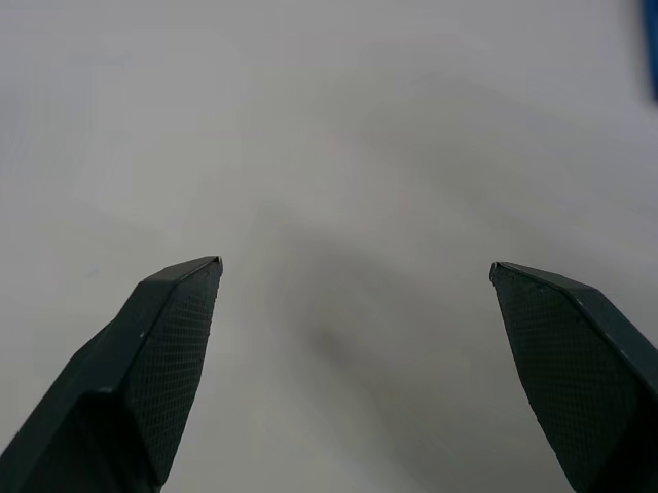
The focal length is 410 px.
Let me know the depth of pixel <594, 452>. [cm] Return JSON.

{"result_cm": 6.4}

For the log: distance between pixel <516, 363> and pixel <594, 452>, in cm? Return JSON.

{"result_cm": 2.7}

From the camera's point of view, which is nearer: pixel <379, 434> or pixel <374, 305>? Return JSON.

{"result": "pixel <379, 434>"}

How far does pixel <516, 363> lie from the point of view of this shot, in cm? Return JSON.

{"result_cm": 9.0}

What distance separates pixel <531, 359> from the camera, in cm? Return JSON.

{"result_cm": 8.4}

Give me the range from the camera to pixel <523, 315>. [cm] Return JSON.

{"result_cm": 8.6}

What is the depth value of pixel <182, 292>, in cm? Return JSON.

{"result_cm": 7.5}

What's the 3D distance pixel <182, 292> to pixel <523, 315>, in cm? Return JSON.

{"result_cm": 7.0}

